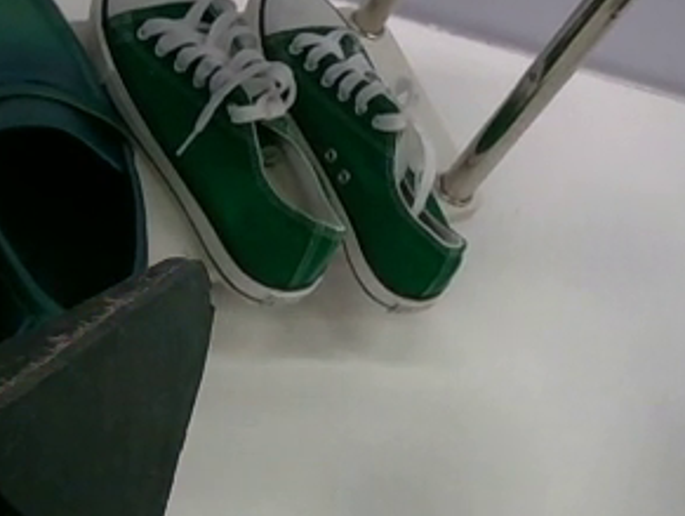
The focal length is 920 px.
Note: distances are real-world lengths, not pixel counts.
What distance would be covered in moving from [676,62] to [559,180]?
0.242m

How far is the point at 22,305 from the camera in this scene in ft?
1.368

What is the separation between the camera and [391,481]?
0.611 m

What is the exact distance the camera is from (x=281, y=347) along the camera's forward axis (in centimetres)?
63.2

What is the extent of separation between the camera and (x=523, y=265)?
0.742m

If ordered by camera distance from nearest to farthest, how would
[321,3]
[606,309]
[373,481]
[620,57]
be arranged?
[373,481], [321,3], [606,309], [620,57]

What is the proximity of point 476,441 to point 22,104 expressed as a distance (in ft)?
1.198

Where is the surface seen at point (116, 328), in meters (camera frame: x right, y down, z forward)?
(-0.027, 0.008, 0.121)

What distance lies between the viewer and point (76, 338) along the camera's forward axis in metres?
0.114

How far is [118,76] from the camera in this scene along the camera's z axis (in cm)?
58.2

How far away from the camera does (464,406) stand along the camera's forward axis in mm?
657

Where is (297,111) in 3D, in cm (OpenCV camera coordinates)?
(-2.8, -9.6, 60.7)

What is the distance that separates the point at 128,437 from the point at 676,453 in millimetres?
659

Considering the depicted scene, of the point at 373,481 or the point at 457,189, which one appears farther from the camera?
the point at 457,189

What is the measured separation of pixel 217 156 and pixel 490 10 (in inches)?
16.21

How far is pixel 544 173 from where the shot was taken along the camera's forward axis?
2.640 ft

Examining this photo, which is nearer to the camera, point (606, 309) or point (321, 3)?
point (321, 3)

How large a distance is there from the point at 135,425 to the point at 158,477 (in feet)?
0.044

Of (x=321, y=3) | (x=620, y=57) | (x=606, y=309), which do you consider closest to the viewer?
(x=321, y=3)

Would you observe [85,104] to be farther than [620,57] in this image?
No

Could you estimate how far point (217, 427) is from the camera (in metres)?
0.590

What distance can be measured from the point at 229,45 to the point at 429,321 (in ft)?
0.814

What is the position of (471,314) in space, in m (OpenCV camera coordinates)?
(0.099, 0.042, 0.700)
